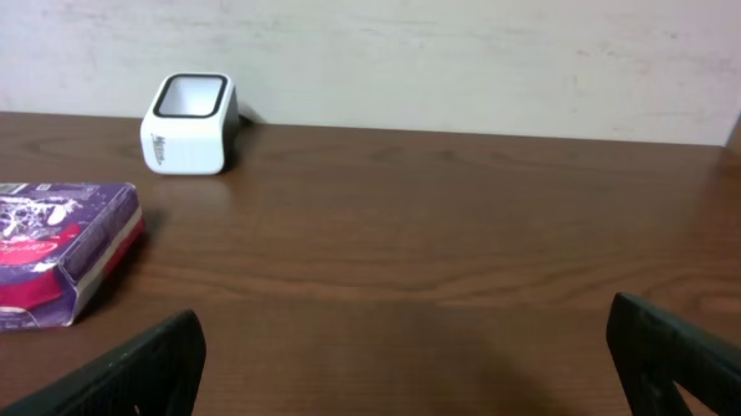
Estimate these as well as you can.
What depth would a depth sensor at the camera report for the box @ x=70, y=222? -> Roughly 29.0 centimeters.
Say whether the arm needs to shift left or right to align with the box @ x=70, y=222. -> It's left for the box @ x=70, y=222.
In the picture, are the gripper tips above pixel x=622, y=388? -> Yes.
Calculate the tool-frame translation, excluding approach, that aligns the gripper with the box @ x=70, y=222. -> Shift 23.6 centimeters to the left and 7.0 centimeters down.
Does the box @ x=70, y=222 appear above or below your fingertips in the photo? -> In the photo, the box @ x=70, y=222 is above the fingertips.
